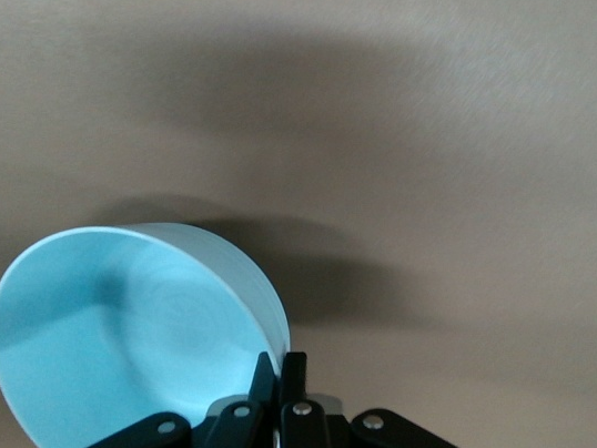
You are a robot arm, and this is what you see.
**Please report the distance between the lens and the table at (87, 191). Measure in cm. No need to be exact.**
approx. 20 cm

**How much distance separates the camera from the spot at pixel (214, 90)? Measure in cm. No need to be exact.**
approx. 18 cm

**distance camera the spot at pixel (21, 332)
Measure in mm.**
approx. 166 mm

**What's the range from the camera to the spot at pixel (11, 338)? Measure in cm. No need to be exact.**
approx. 16 cm

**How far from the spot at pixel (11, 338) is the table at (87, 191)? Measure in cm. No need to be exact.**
approx. 7 cm

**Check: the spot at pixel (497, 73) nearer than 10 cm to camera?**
nope

